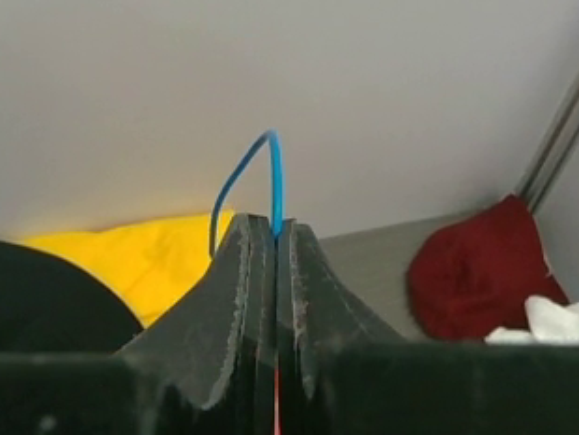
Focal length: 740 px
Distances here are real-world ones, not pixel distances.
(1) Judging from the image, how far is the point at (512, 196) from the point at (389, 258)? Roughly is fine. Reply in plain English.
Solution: My estimate is 7 inches.
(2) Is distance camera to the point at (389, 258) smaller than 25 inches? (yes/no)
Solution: No
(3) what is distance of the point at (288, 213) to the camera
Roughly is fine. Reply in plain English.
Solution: That's 33 inches.
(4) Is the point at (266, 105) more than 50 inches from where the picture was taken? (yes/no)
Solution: No
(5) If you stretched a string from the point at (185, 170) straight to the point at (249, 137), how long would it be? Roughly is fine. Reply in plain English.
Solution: About 3 inches, straight-line.
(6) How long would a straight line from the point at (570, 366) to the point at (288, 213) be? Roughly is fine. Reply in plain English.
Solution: It comes to 31 inches.
